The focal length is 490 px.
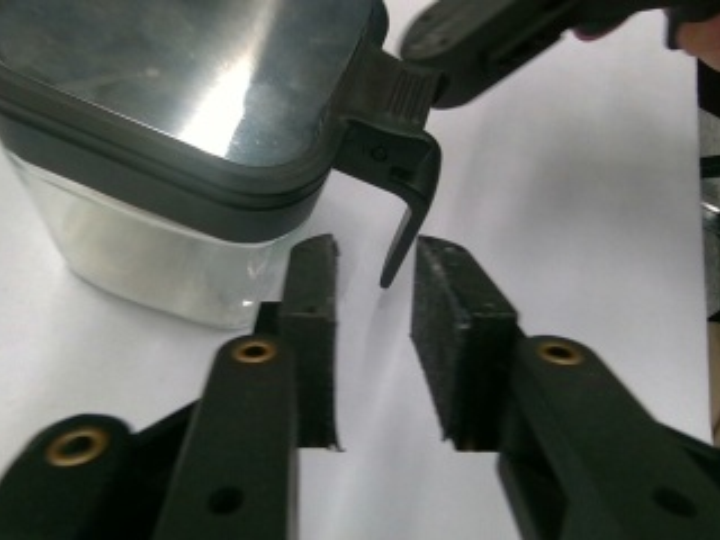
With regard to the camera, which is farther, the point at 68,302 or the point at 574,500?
the point at 68,302

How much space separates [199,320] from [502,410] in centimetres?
10.8

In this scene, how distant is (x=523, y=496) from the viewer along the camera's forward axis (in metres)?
0.074

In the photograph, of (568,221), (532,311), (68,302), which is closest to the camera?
(68,302)

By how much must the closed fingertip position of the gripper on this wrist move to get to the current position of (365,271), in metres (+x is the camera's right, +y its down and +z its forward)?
(0.000, -0.002, 0.075)

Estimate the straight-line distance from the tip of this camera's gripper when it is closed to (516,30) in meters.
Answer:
0.075

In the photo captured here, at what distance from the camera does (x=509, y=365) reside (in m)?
0.080

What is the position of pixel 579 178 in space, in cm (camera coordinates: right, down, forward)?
(10.4, -4.3, 23.9)

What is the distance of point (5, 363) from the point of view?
138 mm

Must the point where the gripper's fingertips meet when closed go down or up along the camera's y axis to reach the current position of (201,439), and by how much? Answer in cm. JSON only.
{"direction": "down", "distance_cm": 1.8}

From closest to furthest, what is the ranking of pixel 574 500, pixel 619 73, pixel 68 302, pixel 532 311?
pixel 574 500
pixel 68 302
pixel 532 311
pixel 619 73

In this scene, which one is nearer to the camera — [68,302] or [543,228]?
[68,302]

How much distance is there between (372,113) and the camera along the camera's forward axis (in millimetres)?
111

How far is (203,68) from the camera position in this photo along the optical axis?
0.325 ft

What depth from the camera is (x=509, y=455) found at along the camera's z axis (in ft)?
0.261

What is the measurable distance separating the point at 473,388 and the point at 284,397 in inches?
1.35

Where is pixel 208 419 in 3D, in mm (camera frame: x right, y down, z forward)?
(-19, 19, 59)

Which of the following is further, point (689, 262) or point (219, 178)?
point (689, 262)

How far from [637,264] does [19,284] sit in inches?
9.69

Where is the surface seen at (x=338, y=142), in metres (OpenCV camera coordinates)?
(-0.005, -0.027, 0.104)

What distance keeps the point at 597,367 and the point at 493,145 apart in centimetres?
17.8

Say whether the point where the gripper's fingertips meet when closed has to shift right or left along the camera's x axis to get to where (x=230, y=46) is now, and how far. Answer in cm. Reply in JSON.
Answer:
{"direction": "left", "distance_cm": 3.0}

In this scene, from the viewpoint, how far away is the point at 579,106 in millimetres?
260

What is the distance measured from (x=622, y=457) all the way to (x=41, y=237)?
0.172 m

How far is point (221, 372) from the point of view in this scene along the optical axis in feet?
0.223

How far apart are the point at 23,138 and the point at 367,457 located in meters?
0.130

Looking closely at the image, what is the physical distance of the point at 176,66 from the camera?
0.097 m
